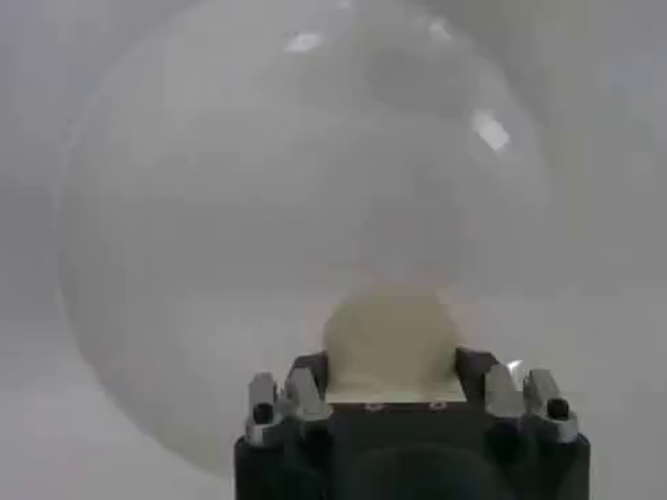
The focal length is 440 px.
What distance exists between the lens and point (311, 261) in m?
0.292

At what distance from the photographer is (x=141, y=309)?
0.890 feet

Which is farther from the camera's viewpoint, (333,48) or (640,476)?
(640,476)

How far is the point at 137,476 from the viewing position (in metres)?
0.282

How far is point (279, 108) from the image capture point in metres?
0.282

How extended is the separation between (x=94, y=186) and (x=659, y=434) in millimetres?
452

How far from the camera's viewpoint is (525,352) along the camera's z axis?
1.027ft

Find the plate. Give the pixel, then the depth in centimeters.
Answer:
[209, 245], 28.0 centimeters

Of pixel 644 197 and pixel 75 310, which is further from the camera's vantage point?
pixel 644 197

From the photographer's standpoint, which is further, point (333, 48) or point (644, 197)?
point (644, 197)

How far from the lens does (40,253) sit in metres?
0.273

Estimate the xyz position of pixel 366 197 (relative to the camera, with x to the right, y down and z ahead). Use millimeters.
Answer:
(22, -35, 296)

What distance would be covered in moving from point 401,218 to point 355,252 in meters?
0.039

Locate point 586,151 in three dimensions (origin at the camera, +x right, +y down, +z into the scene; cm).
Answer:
(19.4, -7.6, 32.3)

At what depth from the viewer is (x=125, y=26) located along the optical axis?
27.7 cm

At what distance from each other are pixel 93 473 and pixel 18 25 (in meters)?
0.266

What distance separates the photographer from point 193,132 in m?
0.272

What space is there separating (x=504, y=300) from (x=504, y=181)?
3.36 inches
